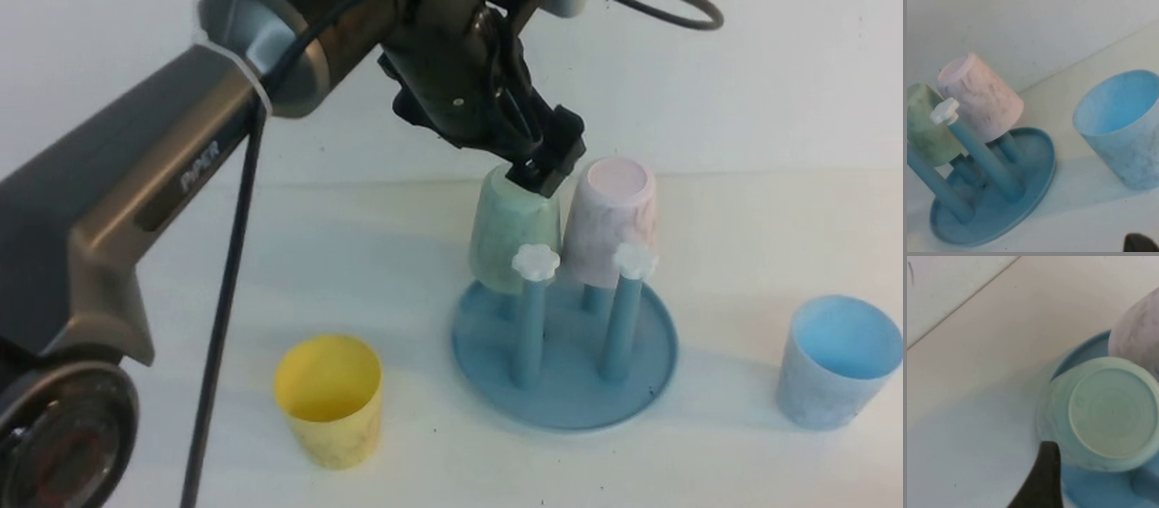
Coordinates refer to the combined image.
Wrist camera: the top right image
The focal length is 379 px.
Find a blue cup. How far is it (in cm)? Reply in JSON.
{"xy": [1129, 129], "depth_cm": 30.1}
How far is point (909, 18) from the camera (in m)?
0.583
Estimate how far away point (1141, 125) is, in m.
0.302
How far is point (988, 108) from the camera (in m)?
0.431
